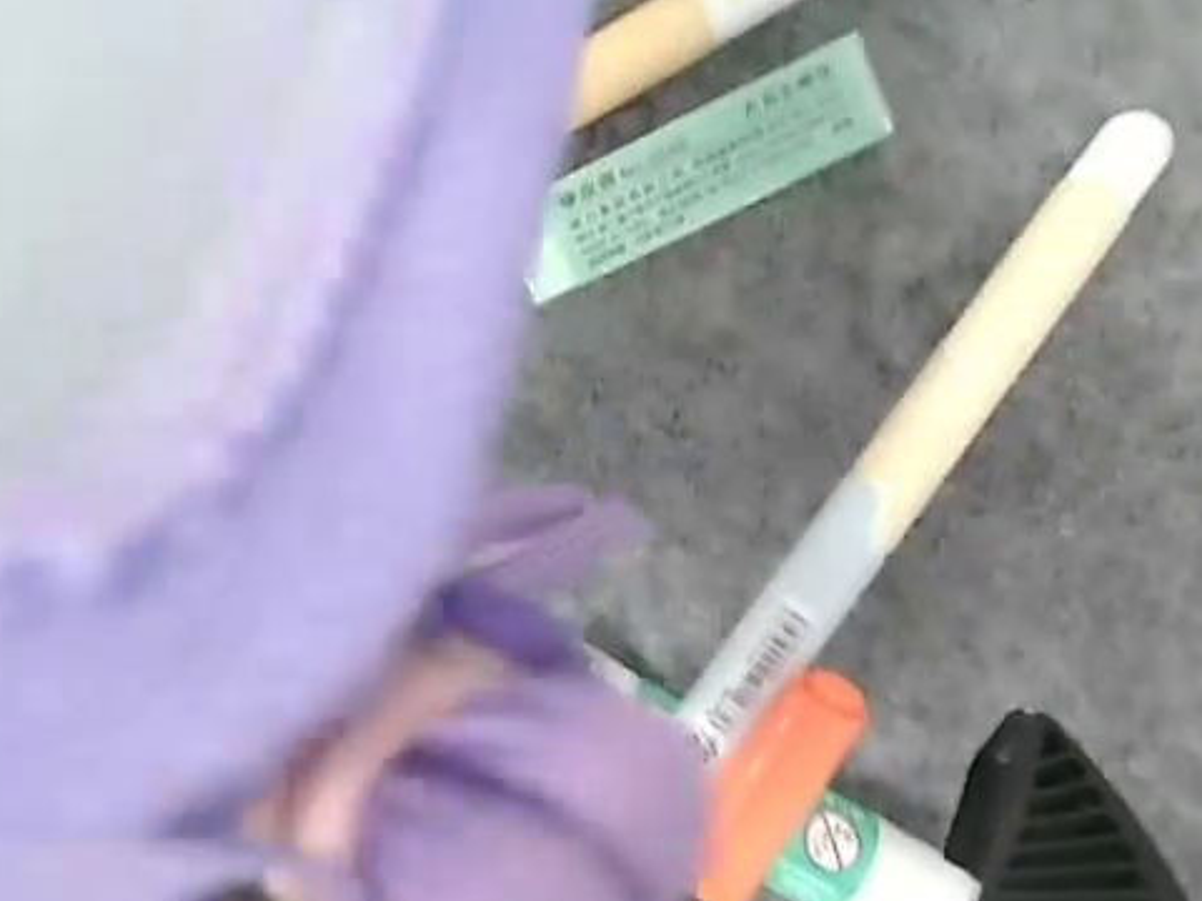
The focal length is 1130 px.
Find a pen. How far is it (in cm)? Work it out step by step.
Location: (955, 394)
Edge pixels: (894, 403), (963, 453)
Apparent size = √((963 − 894)² + (453 − 403)²) = 85 px
Actual size ≈ 1.3 cm
Depth = focal length × actual size / apparent size = 1130 × 1.3 / 85 = 17.3 cm
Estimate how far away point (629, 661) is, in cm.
19.6
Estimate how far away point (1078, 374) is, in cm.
18.8
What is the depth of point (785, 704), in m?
0.166
